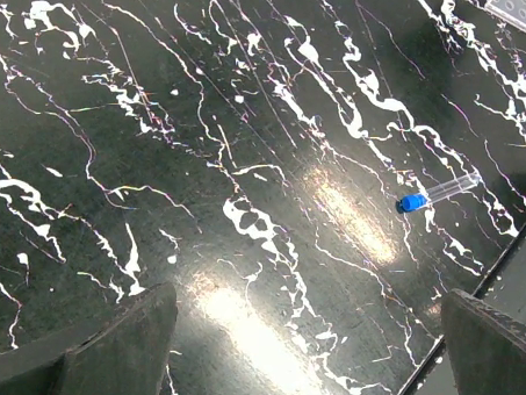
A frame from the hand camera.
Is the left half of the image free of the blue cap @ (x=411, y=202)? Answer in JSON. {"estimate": "yes"}
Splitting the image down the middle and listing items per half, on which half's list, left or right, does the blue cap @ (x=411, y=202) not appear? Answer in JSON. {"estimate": "left"}
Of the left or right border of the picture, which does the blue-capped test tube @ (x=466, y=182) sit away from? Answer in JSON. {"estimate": "left"}
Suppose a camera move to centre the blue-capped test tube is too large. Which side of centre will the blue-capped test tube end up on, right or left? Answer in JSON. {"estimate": "left"}
